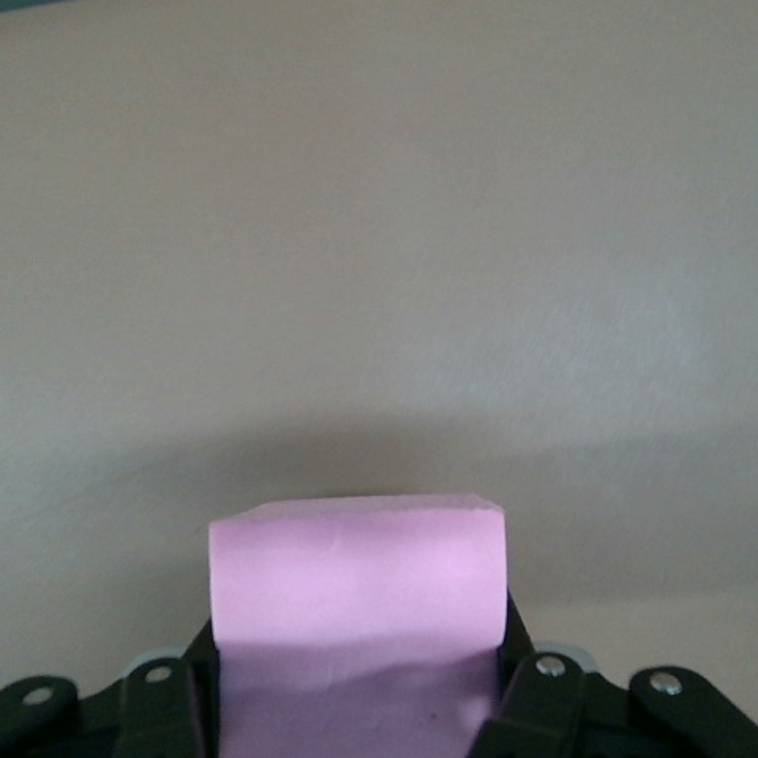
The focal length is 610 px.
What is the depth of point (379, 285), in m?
0.268
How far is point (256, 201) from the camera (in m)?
0.274
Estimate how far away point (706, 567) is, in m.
0.254
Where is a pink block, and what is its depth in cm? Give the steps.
Location: (360, 607)
Edges: (215, 632), (504, 624)
Size in pixels = sqrt((504 - 215)^2 + (632 - 624)^2) = 289 px
Actual size: about 5.8 cm
Distance = focal length * actual size / size in pixels = 610 * 5.8 / 289 = 12.2 cm
